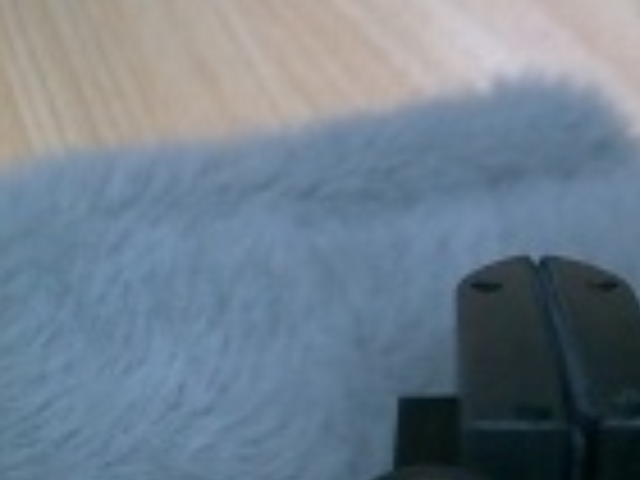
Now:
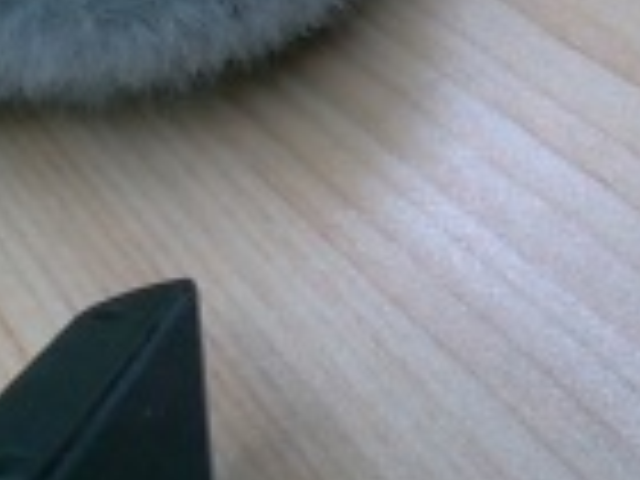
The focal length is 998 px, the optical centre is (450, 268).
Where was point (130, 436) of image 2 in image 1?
on the gripper
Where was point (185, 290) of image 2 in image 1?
on the gripper
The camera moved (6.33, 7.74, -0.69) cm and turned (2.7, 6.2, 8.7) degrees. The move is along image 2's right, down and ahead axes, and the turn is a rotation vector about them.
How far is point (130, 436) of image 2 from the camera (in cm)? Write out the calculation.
In image 1: it moves with the camera, so can't triangulate
Depth ≈ 7.2 cm
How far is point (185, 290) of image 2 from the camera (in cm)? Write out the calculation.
In image 1: it moves with the camera, so can't triangulate
Depth ≈ 8.7 cm
